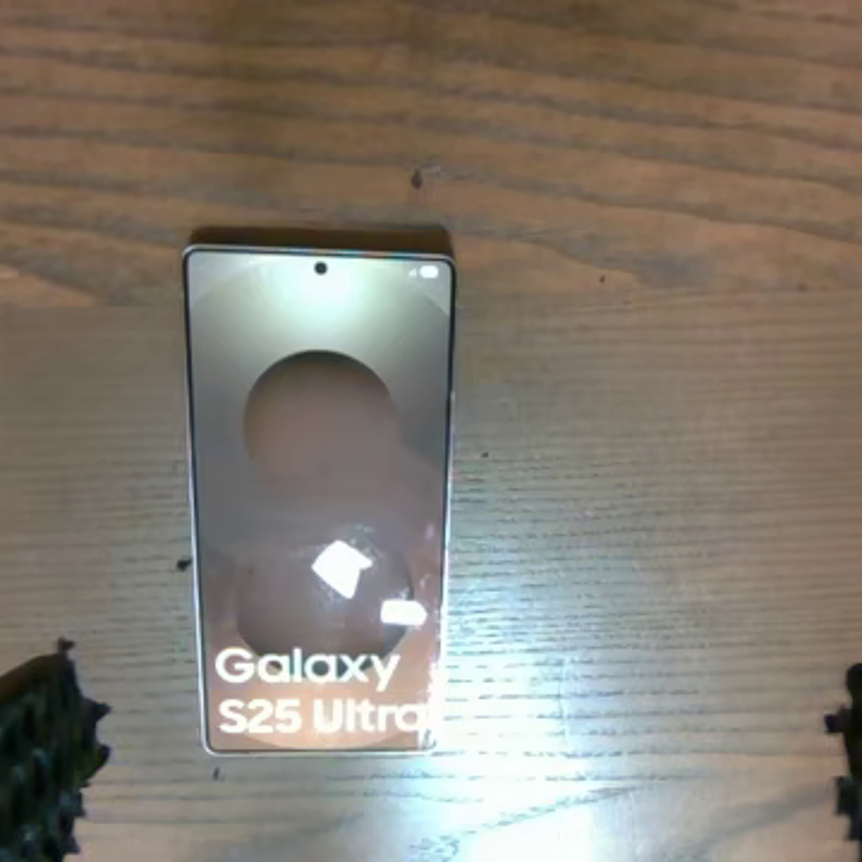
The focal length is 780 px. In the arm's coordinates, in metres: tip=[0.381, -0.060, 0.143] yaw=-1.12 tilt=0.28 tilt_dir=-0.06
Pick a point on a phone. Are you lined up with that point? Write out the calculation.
Phone: pixel (322, 319)
Where the gripper would land: (414, 443)
Error right in the picture ≈ -0.026 m
Error up in the picture ≈ 0.036 m
Picture right, in the arm's axes = (cos(yaw), sin(yaw)) = (cos(-1.12), sin(-1.12)) = (0.436, -0.900)
Picture up, in the arm's axes = (-sin(yaw), cos(yaw)) = (0.900, 0.436)
Move = error right * picture right + error up * picture up = -0.026 * (0.436, -0.900) + 0.036 * (0.900, 0.436) = (0.021, 0.039) m
Target = tip + move = (0.381, -0.060) + (0.021, 0.039) = (0.402, -0.021) m
Length of the move = sqrt(0.021^2 + 0.039^2) = 0.044 m
Lined up (within 0.02 m)? 0.044 >= 0.02, so no
